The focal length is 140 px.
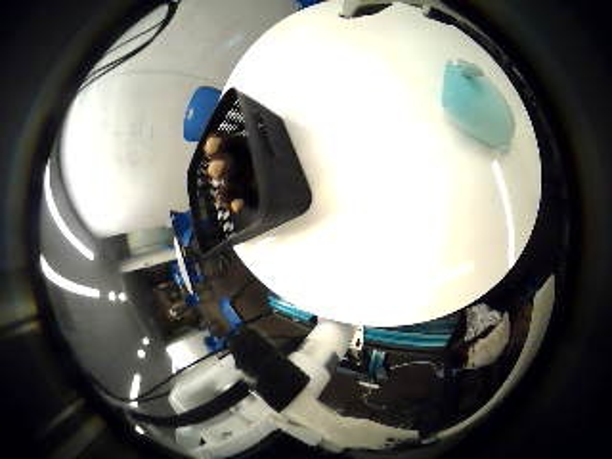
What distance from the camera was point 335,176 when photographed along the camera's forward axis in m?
0.246

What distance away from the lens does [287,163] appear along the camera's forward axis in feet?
0.767

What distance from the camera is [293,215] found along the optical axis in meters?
0.254

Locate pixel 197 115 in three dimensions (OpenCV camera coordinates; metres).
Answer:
(-0.754, -0.785, 0.695)

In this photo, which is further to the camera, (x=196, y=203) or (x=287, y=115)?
(x=196, y=203)

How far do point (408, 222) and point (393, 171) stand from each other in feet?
0.267

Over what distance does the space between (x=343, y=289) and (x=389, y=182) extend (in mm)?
214

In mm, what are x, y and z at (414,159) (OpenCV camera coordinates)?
(162, -98, 166)

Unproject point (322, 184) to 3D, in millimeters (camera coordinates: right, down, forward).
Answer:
(34, -78, 263)

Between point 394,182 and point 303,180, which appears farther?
point 303,180

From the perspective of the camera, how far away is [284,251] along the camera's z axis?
348 millimetres

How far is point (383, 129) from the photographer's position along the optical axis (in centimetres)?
18.2

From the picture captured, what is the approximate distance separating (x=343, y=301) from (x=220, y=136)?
0.428m

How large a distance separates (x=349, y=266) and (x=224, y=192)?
33.6 centimetres

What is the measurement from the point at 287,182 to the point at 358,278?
0.683 ft

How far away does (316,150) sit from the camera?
258 mm

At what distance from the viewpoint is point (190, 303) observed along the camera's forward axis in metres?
2.991

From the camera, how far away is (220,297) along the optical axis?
3008mm

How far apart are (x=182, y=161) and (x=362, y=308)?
3.091 m

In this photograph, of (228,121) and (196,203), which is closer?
(228,121)

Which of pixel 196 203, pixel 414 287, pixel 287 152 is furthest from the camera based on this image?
pixel 196 203

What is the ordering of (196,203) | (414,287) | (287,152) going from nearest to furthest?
(414,287)
(287,152)
(196,203)

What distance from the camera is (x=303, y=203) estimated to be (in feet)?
0.826
